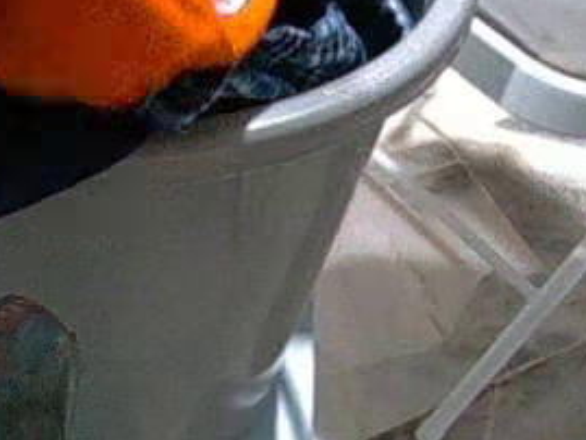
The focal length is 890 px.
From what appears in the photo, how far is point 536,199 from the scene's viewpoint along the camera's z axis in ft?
3.830

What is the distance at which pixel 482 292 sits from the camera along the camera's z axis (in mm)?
1050

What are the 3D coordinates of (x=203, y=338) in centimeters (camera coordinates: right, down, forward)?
(-4.1, 5.4, 40.1)

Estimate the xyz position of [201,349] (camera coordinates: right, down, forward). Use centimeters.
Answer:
(-4.3, 6.1, 41.0)

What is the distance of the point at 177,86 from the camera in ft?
0.805

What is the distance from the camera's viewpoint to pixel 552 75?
639 millimetres

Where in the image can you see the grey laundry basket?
[177, 255]

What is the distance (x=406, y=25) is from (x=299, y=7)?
47 mm

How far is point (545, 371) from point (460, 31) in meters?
0.726

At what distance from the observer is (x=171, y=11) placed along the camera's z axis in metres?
0.228

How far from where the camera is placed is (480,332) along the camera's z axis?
1009mm

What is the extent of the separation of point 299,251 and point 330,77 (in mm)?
109

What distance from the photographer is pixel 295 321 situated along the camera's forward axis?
48.6 cm

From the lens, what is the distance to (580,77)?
0.644 m

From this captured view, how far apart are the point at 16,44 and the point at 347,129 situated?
117 millimetres

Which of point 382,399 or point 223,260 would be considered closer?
point 223,260
